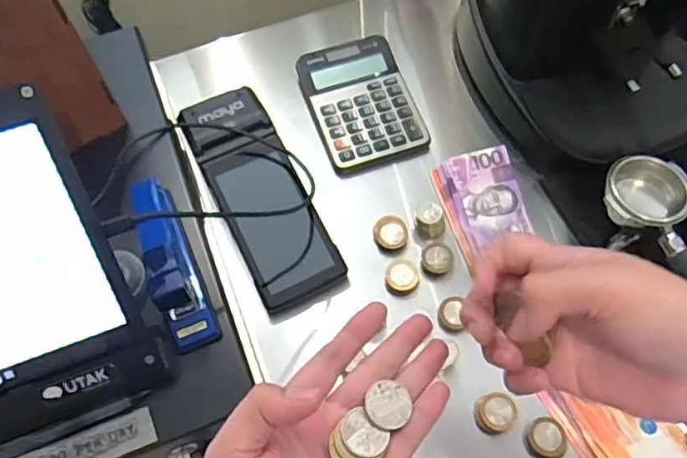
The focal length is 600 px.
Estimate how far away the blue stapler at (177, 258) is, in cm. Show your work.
Endpoints: (136, 182), (199, 348)
True span ~ 12.9 cm
Span in pixels = sqrt((199 - 136)**2 + (348 - 182)**2) = 178 px
Distance = focal length * true span / span in pixels = 600 * 12.9 / 178 = 43.5 cm
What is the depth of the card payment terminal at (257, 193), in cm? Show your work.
Endpoints: (210, 97), (311, 298)
True span ~ 21.1 cm
Span in pixels = sqrt((311 - 210)**2 + (298 - 97)**2) = 225 px
Distance = focal length * true span / span in pixels = 600 * 21.1 / 225 = 56.3 cm
